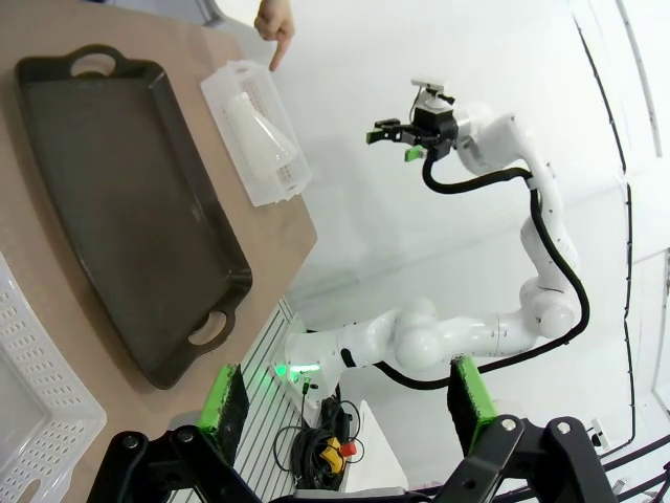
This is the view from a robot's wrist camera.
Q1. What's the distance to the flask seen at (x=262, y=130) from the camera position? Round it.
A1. That's 68 centimeters.

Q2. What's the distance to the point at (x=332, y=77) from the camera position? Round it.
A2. That's 147 centimeters.

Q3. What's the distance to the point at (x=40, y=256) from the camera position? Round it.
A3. That's 28 centimeters.

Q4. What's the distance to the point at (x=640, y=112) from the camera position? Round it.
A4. That's 118 centimeters.

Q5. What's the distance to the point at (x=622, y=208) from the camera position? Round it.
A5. That's 137 centimeters.

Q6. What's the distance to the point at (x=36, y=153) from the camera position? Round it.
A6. That's 29 centimeters.

